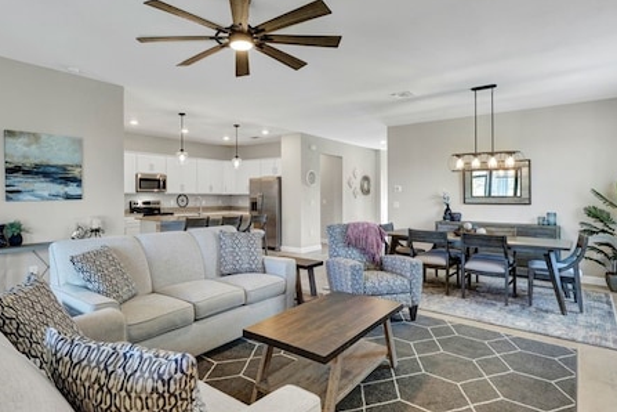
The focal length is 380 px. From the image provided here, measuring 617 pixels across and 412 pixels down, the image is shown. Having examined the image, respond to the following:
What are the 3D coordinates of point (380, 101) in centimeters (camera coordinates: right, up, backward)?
(100, 149, -545)

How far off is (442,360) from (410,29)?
265cm

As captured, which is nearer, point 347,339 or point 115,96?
point 347,339

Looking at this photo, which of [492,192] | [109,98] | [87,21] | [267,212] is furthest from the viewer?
[267,212]

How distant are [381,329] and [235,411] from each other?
2436 mm

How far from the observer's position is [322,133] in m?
8.17

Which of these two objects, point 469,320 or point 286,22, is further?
point 469,320

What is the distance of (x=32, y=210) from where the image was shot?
3.76 meters

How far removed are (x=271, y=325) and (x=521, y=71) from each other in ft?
12.6

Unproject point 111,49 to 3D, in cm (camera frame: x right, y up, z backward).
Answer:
(-184, 145, -331)

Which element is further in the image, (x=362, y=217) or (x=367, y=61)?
(x=362, y=217)

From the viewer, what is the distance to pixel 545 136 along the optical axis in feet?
19.5

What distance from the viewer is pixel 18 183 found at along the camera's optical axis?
3637 millimetres

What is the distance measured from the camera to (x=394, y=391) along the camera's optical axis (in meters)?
2.54

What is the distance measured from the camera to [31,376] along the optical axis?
859 mm

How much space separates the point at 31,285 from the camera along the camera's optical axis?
5.17 ft

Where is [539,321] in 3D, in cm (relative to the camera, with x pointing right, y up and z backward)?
(229, -115, -400)

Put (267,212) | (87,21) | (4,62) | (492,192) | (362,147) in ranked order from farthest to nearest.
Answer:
(362,147) > (267,212) > (492,192) > (4,62) > (87,21)

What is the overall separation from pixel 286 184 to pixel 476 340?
5458 mm

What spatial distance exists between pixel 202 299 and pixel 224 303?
0.69 ft

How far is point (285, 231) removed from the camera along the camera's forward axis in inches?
329

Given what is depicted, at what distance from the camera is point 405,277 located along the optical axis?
389 cm

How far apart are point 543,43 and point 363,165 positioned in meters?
7.15
